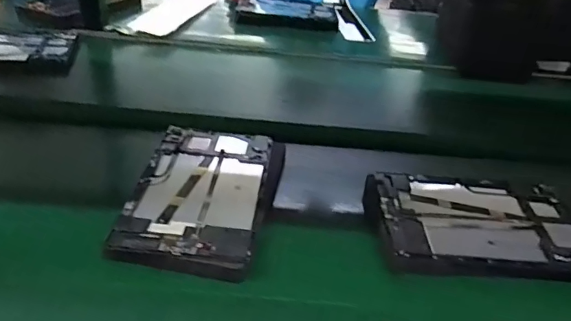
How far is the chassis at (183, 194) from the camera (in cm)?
55.8
